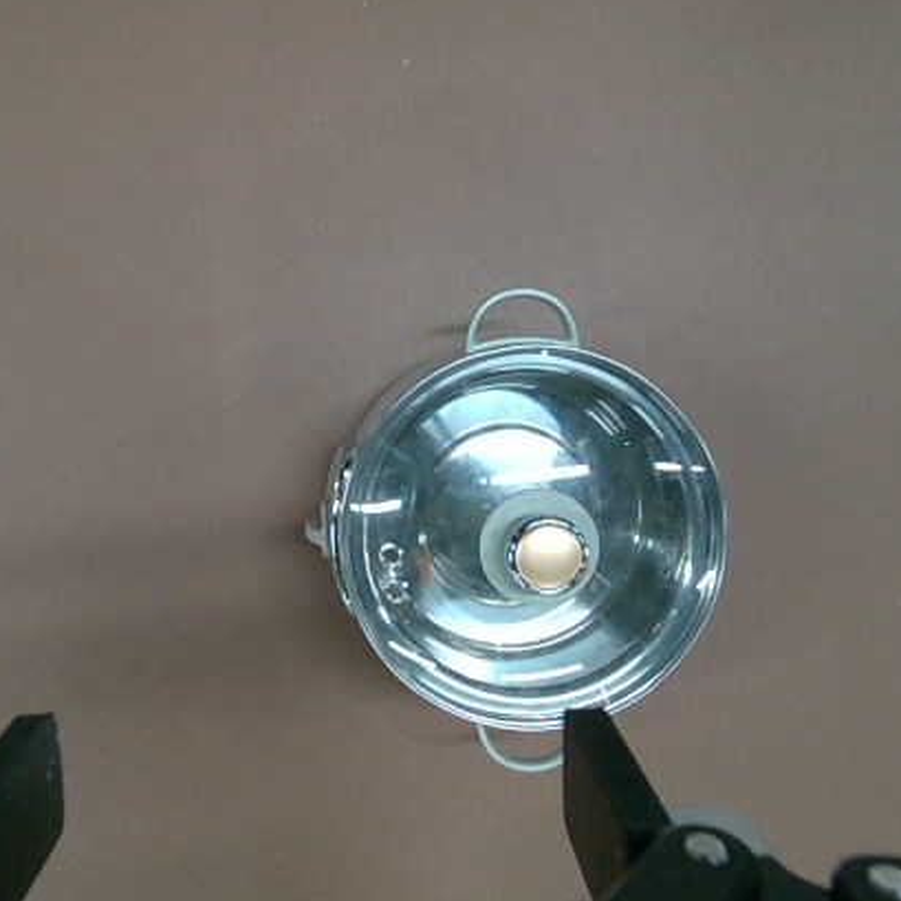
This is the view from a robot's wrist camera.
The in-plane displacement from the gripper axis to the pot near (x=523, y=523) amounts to 10 cm right and 4 cm down.
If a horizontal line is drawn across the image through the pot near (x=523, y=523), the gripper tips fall below it.
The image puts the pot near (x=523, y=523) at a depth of 49 cm.
